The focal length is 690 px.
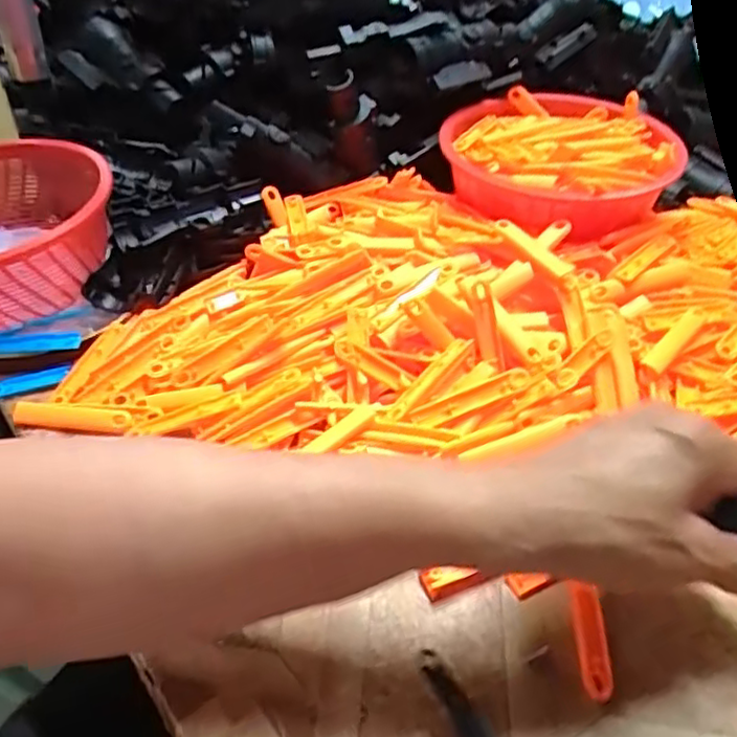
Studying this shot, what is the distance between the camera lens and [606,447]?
0.884ft

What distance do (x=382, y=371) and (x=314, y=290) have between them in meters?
0.08

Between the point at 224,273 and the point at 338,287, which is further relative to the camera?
the point at 224,273

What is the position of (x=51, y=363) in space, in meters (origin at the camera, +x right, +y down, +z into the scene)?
(-0.220, -0.003, 0.475)

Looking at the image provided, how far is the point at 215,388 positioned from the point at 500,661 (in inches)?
9.33

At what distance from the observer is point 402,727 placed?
0.976ft

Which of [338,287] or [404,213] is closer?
[338,287]

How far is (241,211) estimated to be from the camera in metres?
0.53

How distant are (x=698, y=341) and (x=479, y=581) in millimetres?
227

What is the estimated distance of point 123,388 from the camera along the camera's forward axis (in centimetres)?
45.3

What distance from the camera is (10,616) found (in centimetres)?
25.5

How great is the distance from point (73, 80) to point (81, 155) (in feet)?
0.33

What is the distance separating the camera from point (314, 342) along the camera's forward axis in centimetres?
45.7

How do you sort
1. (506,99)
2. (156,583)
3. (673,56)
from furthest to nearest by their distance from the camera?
(673,56) → (506,99) → (156,583)

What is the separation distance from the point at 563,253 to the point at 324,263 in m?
0.17

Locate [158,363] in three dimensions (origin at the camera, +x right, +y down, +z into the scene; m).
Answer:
(-0.141, -0.003, 0.460)

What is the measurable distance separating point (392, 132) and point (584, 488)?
401 millimetres

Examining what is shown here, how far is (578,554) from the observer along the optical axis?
0.814 feet

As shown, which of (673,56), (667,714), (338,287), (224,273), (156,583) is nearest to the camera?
(156,583)

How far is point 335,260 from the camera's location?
0.48 metres

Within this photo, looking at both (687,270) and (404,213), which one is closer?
(687,270)

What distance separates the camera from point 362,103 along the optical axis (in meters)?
0.55

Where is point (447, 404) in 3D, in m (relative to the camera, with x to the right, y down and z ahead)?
(0.048, 0.022, 0.415)
